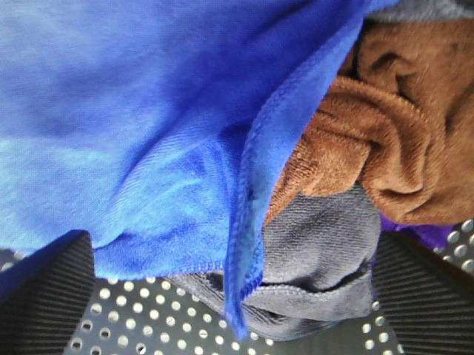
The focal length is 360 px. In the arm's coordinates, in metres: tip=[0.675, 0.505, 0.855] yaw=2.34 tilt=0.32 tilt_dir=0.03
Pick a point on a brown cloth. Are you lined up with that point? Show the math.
Brown cloth: at (400, 126)
Spot straight below the gripper: (240, 237)
Error right in the picture ~ 0.060 m
Error up in the picture ~ 0.012 m
Picture right, in the arm's axes = (cos(yaw), sin(yaw)) = (cos(2.34), sin(2.34)) = (-0.696, 0.718)
Picture up, in the arm's axes = (-sin(yaw), cos(yaw)) = (-0.718, -0.696)
Move = error right * picture right + error up * picture up = 0.060 * (-0.696, 0.718) + 0.012 * (-0.718, -0.696) = (-0.050, 0.035) m
Goal = tip + move = (0.675, 0.505) + (-0.050, 0.035) = (0.625, 0.540) m
Length of the move = sqrt((-0.050)**2 + 0.035**2) = 0.061 m
Lined up (within 0.02 m)? 0.061 >= 0.02, so no
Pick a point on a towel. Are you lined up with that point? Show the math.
Towel: at (134, 111)
Spot straight below the gripper: (240, 237)
Error right in the picture ~ -0.056 m
Error up in the picture ~ 0.021 m
Picture right, in the arm's axes = (cos(yaw), sin(yaw)) = (cos(2.34), sin(2.34)) = (-0.696, 0.718)
Picture up, in the arm's axes = (-sin(yaw), cos(yaw)) = (-0.718, -0.696)
Move = error right * picture right + error up * picture up = -0.056 * (-0.696, 0.718) + 0.021 * (-0.718, -0.696) = (0.024, -0.055) m
Goal = tip + move = (0.675, 0.505) + (0.024, -0.055) = (0.699, 0.450) m
Length of the move = sqrt(0.024**2 + (-0.055)**2) = 0.060 m
Lined up (within 0.02 m)? 0.060 >= 0.02, so no
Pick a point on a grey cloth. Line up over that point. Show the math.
Grey cloth: at (318, 252)
Spot straight below the gripper: (240, 237)
Error right in the picture ~ 0.033 m
Error up in the picture ~ -0.052 m
Picture right, in the arm's axes = (cos(yaw), sin(yaw)) = (cos(2.34), sin(2.34)) = (-0.696, 0.718)
Picture up, in the arm's axes = (-sin(yaw), cos(yaw)) = (-0.718, -0.696)
Move = error right * picture right + error up * picture up = 0.033 * (-0.696, 0.718) + (-0.052) * (-0.718, -0.696) = (0.014, 0.060) m
Goal = tip + move = (0.675, 0.505) + (0.014, 0.060) = (0.689, 0.565) m
Length of the move = sqrt(0.014**2 + 0.060**2) = 0.062 m
Lined up before the move (within 0.02 m)? 0.062 >= 0.02, so no
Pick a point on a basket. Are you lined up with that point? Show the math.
Basket: at (149, 319)
Spot straight below the gripper: (240, 237)
Error right in the picture ~ -0.056 m
Error up in the picture ~ -0.105 m
Picture right, in the arm's axes = (cos(yaw), sin(yaw)) = (cos(2.34), sin(2.34)) = (-0.696, 0.718)
Picture up, in the arm's axes = (-sin(yaw), cos(yaw)) = (-0.718, -0.696)
Move = error right * picture right + error up * picture up = -0.056 * (-0.696, 0.718) + (-0.105) * (-0.718, -0.696) = (0.114, 0.033) m
Goal = tip + move = (0.675, 0.505) + (0.114, 0.033) = (0.789, 0.538) m
Length of the move = sqrt(0.114**2 + 0.033**2) = 0.119 m
Lined up (within 0.02 m)? 0.119 >= 0.02, so no
